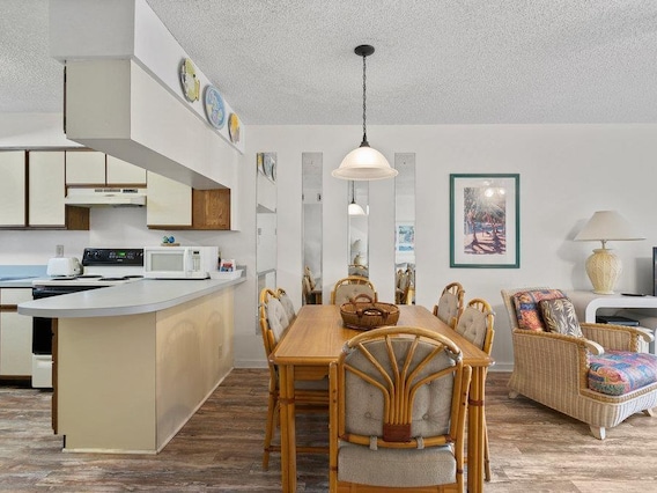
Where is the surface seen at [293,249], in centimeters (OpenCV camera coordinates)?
(-36, 3, 391)

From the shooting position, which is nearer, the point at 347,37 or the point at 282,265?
the point at 347,37

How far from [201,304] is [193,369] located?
0.48 metres

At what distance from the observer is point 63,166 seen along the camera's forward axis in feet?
11.7

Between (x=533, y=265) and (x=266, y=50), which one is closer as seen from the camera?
(x=266, y=50)

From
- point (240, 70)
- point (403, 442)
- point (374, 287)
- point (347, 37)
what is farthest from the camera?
point (374, 287)

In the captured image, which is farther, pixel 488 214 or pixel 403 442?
pixel 488 214

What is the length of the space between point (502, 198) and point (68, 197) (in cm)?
410

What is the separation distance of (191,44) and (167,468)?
247cm

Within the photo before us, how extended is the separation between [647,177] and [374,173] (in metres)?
3.08

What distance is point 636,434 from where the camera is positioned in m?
2.45

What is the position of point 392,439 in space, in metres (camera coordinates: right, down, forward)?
(0.23, 0.68, 1.35)

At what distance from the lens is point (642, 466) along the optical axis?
6.87ft

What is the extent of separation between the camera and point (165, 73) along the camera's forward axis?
2.24 meters

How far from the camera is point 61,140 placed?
3732mm

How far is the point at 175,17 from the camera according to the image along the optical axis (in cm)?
211

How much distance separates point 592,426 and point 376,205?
96.4 inches

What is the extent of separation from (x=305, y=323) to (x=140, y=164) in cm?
155

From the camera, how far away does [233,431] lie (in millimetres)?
2504

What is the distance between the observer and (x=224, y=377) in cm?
353

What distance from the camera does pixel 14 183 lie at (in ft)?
11.7

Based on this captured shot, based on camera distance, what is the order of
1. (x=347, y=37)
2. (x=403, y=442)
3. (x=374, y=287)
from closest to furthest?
(x=403, y=442) < (x=347, y=37) < (x=374, y=287)

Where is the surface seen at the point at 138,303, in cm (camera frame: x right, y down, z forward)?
(-103, 31, 208)
